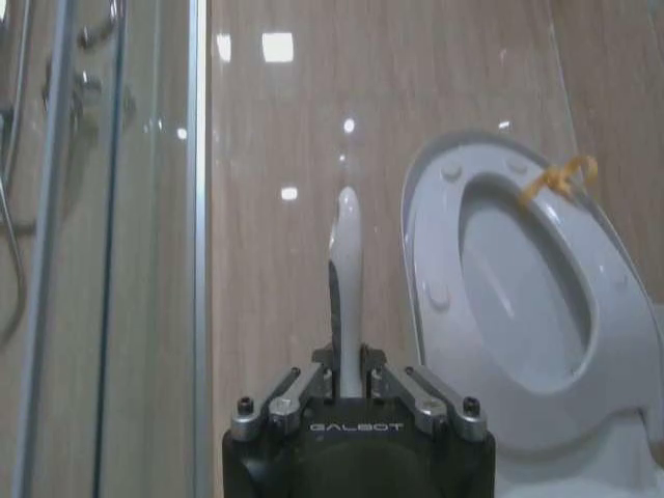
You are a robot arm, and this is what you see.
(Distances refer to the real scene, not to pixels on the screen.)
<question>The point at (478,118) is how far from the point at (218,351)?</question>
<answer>80.8cm</answer>
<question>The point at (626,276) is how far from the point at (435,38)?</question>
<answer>68.4cm</answer>
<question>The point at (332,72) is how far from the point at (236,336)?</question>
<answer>57.7cm</answer>
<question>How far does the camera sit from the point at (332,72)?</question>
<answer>91.8cm</answer>
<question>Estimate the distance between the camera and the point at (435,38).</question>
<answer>97.3cm</answer>
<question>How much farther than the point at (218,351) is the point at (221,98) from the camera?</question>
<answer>11.9cm</answer>
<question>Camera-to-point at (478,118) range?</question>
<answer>92.4cm</answer>
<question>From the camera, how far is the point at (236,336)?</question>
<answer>76.0cm</answer>
